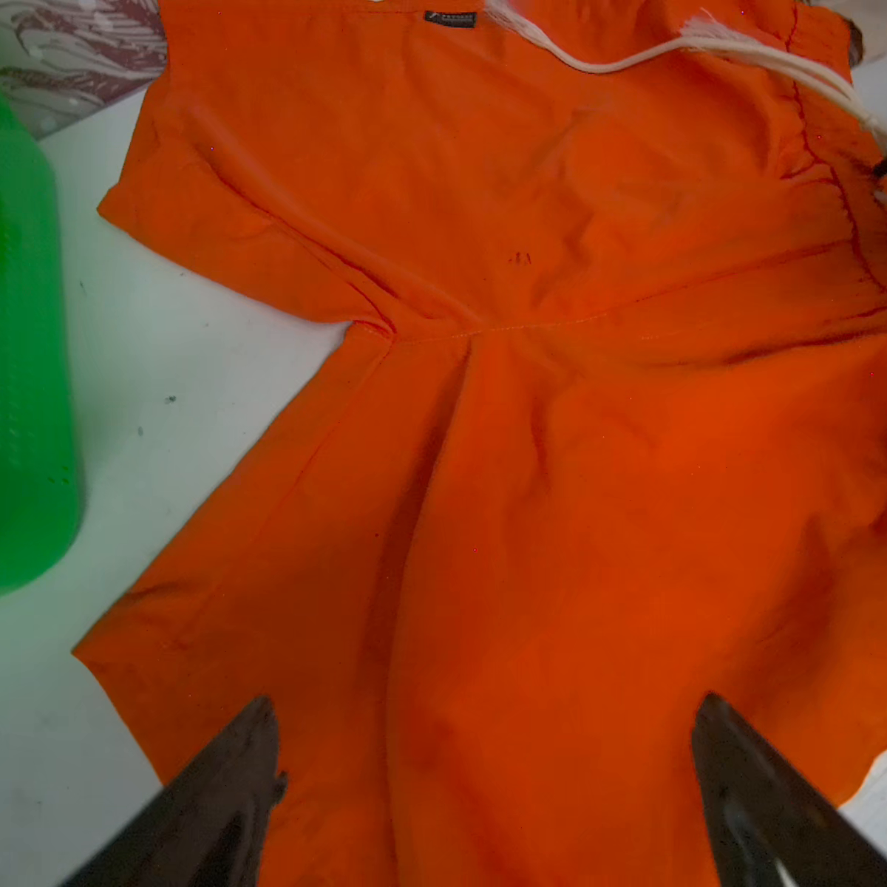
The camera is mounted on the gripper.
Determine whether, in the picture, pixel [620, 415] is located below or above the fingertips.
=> Pixel [620, 415] appears above the fingertips in the picture.
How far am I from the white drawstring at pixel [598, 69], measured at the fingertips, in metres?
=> About 0.402 m straight-line.
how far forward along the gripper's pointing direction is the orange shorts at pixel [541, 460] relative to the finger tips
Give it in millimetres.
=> About 163 mm, forward only.
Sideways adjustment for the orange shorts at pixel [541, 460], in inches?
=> Around 1.4 in to the right.
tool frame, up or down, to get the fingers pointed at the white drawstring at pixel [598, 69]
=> It's up.
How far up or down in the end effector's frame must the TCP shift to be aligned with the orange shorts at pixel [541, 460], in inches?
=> Move 1.6 in down.
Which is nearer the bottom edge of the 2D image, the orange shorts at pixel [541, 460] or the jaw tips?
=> The jaw tips are nearer the bottom of the 2D image than the orange shorts at pixel [541, 460].
